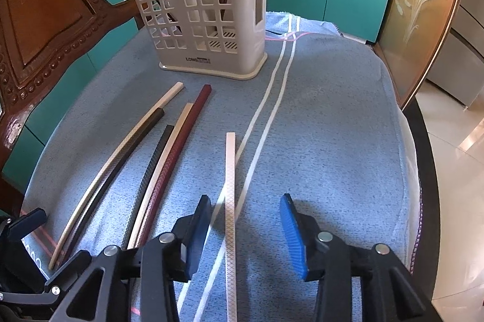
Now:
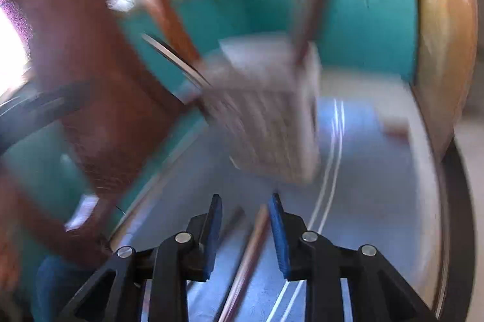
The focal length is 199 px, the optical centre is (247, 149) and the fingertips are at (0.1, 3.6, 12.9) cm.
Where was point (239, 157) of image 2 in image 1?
[166, 53]
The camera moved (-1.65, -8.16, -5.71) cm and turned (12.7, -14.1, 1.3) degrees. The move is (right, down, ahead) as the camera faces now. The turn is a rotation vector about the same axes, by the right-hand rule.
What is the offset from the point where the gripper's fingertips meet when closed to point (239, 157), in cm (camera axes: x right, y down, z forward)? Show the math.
Match in image 1: (166, 53)
Lens distortion: too large to triangulate
Depth by eye ≈ 27.1 cm
Right of the camera = (x - centre x) · depth / focal length = (239 - 247) · 27.1 / 199 = -1.1 cm
Down from the camera = (y - centre y) · depth / focal length = (157 - 149) · 27.1 / 199 = 1.1 cm
Offset = (right, down, depth) - fingertips = (-1.1, 1.1, 27.1) - (0.1, 3.6, 12.9) = (-1.2, -2.5, 14.2) cm
Between the fingers? no
